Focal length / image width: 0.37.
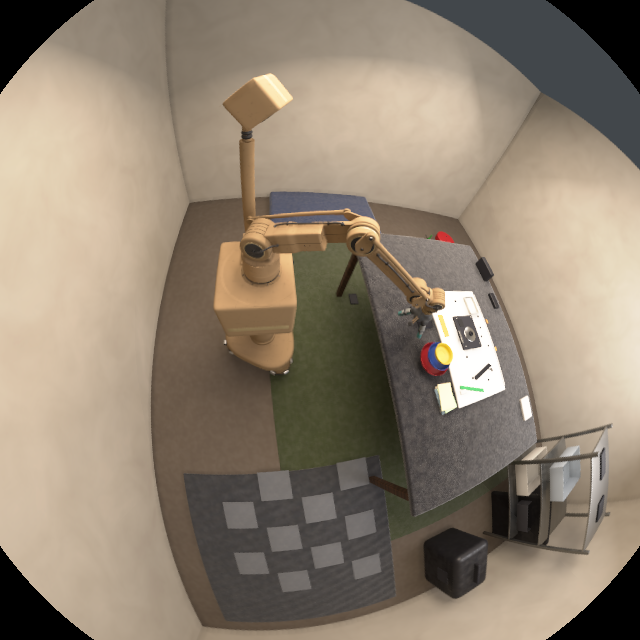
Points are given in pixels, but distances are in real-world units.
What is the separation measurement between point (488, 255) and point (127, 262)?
13.365 feet

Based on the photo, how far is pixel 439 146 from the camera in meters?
2.038

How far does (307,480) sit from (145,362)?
146.6 centimetres

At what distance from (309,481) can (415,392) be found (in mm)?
989

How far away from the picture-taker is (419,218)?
2924 millimetres

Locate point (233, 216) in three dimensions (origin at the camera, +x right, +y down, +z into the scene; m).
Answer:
(-0.968, -1.158, 2.348)

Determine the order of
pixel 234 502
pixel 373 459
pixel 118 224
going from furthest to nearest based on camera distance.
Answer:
pixel 373 459 → pixel 234 502 → pixel 118 224

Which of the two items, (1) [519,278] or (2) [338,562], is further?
(1) [519,278]

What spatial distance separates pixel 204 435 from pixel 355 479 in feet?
3.694

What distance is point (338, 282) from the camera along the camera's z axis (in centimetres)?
215.4

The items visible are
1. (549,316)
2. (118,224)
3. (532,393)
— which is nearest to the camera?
(118,224)

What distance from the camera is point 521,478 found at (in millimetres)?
1107

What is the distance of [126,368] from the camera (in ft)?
3.788

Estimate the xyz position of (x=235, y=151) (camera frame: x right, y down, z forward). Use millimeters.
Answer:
(-888, -1771, 1931)

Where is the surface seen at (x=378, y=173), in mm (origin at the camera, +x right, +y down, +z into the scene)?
(713, -1786, 2437)

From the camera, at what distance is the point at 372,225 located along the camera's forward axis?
65.2 centimetres

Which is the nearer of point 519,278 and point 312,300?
point 312,300

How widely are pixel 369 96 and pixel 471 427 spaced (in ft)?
9.276

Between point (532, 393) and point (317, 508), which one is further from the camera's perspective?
point (532, 393)

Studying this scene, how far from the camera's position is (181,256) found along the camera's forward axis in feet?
6.608

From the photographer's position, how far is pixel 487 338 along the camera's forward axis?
4.186 feet

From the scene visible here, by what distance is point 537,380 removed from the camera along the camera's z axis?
196.8 centimetres

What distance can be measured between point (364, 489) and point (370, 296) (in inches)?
53.97
